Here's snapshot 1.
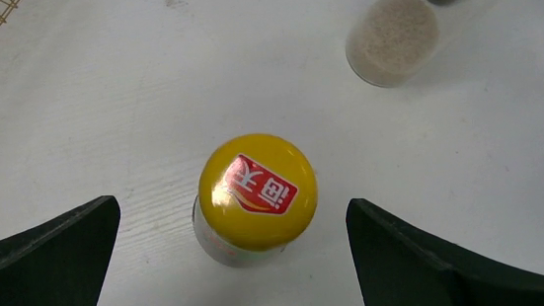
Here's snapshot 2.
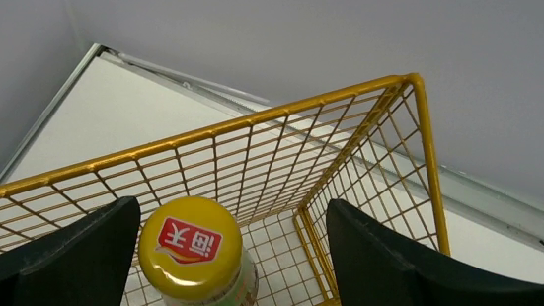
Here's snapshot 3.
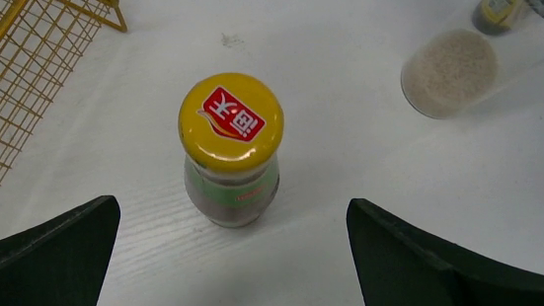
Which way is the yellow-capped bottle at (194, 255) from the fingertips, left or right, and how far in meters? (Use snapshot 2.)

0.011 m left.

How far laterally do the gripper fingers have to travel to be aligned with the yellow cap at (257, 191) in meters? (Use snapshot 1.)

Around 0.008 m right.

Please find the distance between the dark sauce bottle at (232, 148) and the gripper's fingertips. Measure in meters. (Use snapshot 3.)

About 0.040 m.

